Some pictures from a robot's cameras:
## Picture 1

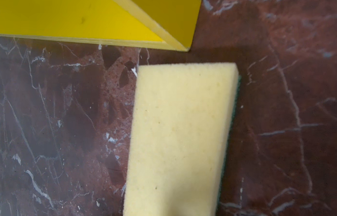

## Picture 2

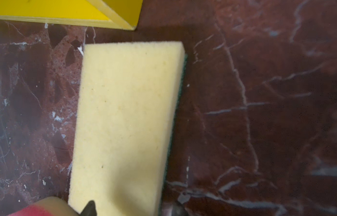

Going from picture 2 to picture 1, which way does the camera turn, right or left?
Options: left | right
left
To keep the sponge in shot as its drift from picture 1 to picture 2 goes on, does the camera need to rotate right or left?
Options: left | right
left
